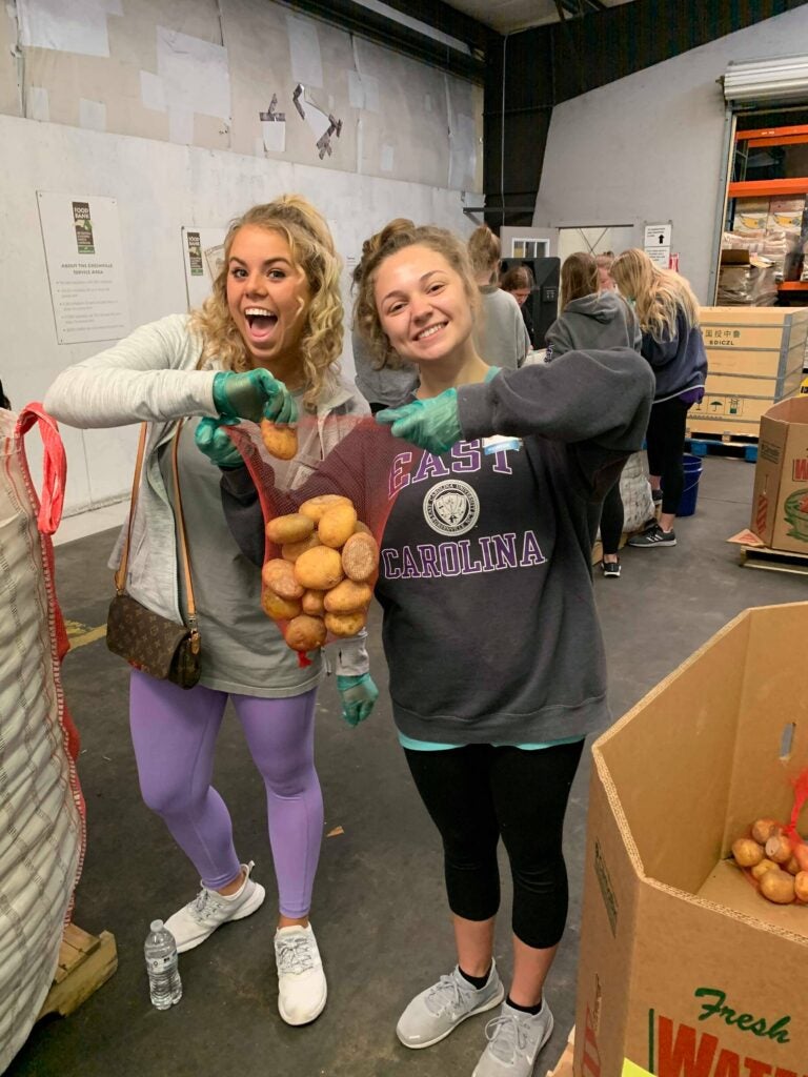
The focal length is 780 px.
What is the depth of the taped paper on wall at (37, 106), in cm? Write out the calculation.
Endpoints: (37, 86), (37, 121)
Actual size ≈ 18.1 cm
Apparent size = 121 − 86 = 35 px
Distance from the camera = focal length × actual size / apparent size = 780 × 18.1 / 35 = 403.4 cm
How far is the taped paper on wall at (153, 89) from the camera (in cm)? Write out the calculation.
Endpoints: (151, 72), (154, 110)
Actual size ≈ 22.7 cm
Apparent size = √((154 − 151)² + (110 − 72)²) = 38 px
Distance from the camera = focal length × actual size / apparent size = 780 × 22.7 / 38 = 465.9 cm
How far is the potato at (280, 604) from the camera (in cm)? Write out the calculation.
Endpoints: (261, 595), (301, 612)
Actual size ≈ 6.5 cm
Apparent size = √((301 − 261)² + (612 − 595)²) = 43 px
Distance from the camera = focal length × actual size / apparent size = 780 × 6.5 / 43 = 117.9 cm
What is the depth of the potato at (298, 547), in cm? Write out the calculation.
Endpoints: (280, 557), (318, 541)
Actual size ≈ 6.2 cm
Apparent size = √((318 − 280)² + (557 − 541)²) = 41 px
Distance from the camera = focal length × actual size / apparent size = 780 × 6.2 / 41 = 118.0 cm
